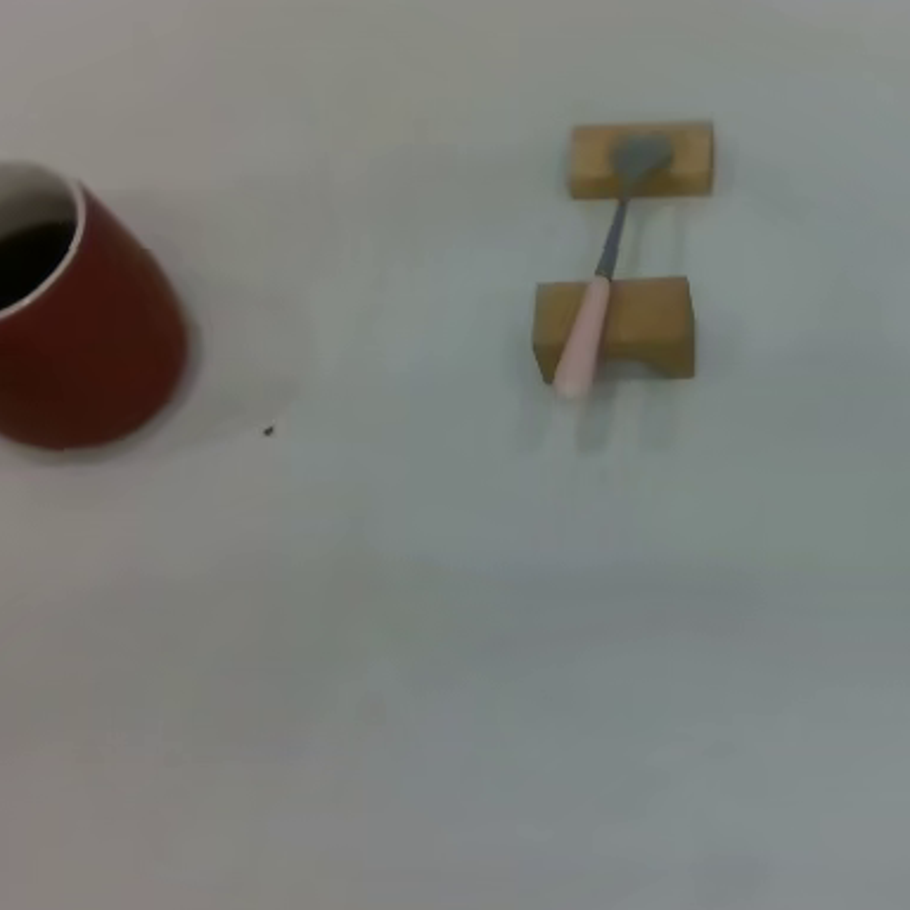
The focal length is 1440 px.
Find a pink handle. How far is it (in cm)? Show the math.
Pixel: (579, 361)
Edge pixels: (567, 396), (606, 281)
Size in pixels = √((606 - 567)² + (396 - 281)²) = 121 px
Real size ≈ 4.9 cm
Distance from the camera = focal length × real size / size in pixels = 1440 × 4.9 / 121 = 58.3 cm
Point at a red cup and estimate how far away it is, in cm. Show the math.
Pixel: (72, 366)
Edge pixels: (50, 171), (50, 446)
Size in pixels = 446 - 171 = 275 px
Real size ≈ 10.6 cm
Distance from the camera = focal length × real size / size in pixels = 1440 × 10.6 / 275 = 55.5 cm
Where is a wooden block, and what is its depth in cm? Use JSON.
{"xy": [688, 176], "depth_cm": 61.3}
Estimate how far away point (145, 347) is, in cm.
57.1
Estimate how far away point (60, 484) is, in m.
0.580
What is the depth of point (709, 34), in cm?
66.3
